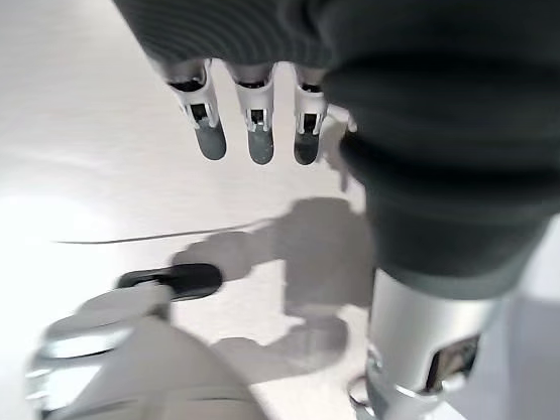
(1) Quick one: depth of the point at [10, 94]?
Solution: 53.8 cm
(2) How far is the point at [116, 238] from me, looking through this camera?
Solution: 56.8 cm
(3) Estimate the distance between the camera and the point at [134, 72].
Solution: 60.4 cm
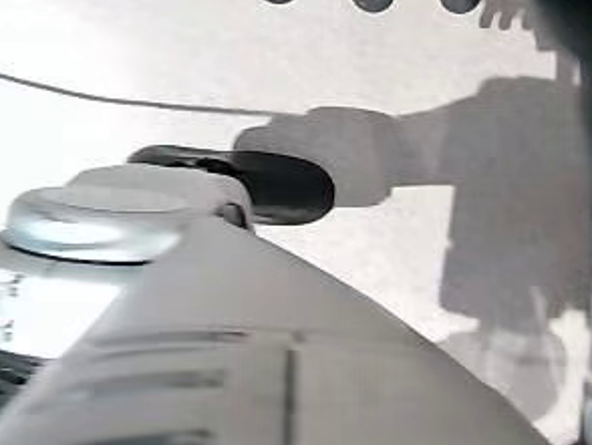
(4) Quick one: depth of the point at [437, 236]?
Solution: 65.7 cm
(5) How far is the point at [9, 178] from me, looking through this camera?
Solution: 59.9 cm
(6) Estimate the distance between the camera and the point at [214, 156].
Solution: 61.4 cm
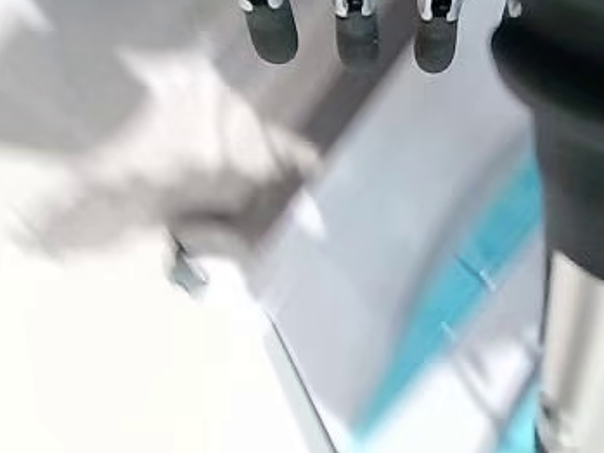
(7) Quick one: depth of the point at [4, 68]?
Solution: 57.9 cm
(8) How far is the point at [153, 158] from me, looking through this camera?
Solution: 66.6 cm
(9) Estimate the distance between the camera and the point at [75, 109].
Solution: 61.7 cm
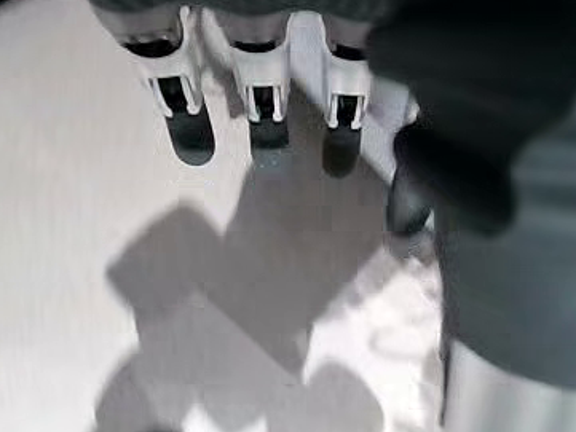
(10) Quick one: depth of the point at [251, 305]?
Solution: 65.6 cm
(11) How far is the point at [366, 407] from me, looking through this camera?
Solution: 65.8 cm
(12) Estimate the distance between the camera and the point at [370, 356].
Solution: 68.5 cm
